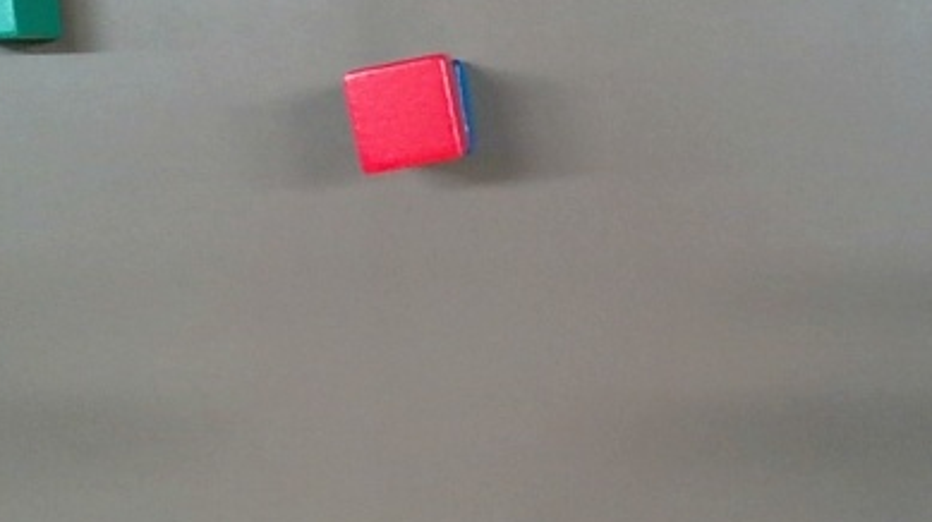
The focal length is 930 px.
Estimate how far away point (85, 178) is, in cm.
54.7
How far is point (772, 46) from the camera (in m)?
0.51
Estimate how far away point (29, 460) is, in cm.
58.9
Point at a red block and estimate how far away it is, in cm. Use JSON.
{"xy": [408, 118], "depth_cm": 44.7}
